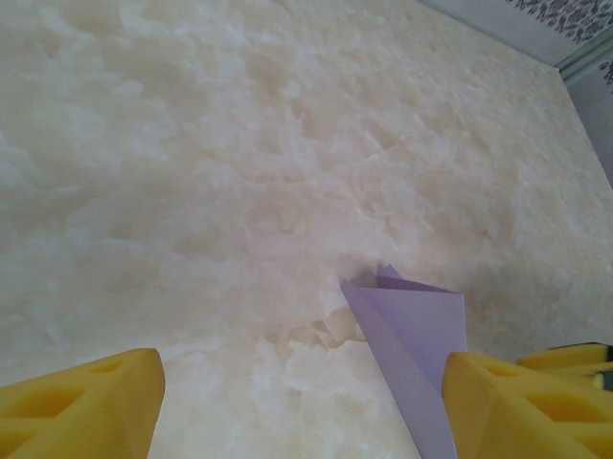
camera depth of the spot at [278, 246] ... 26.6 cm
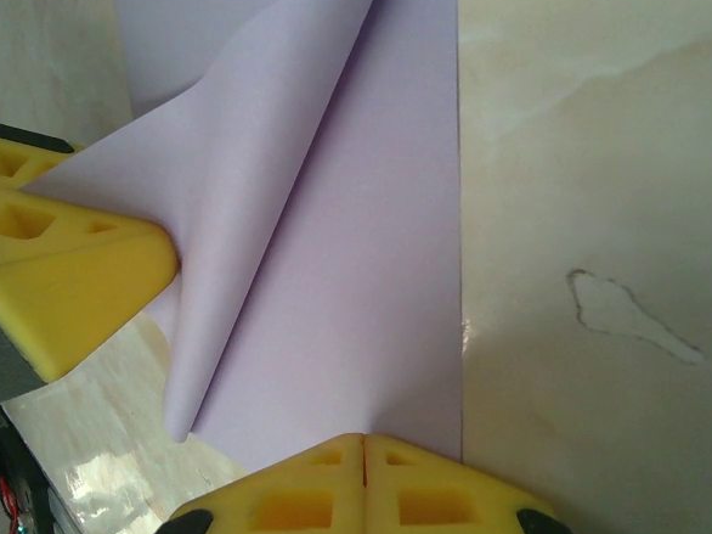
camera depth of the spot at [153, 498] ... 18.1 cm
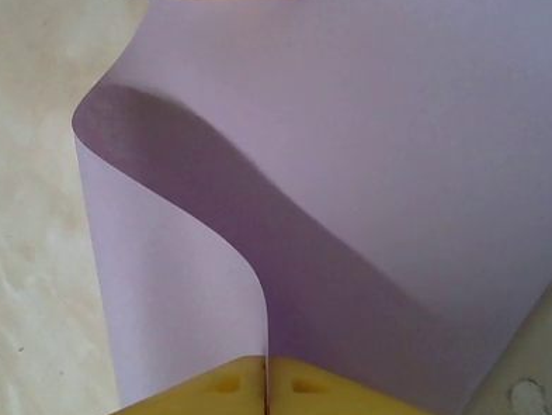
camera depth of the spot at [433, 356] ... 9.4 cm
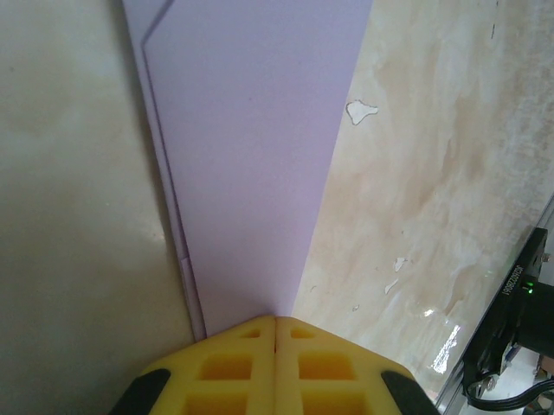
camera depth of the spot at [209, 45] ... 6.3 cm
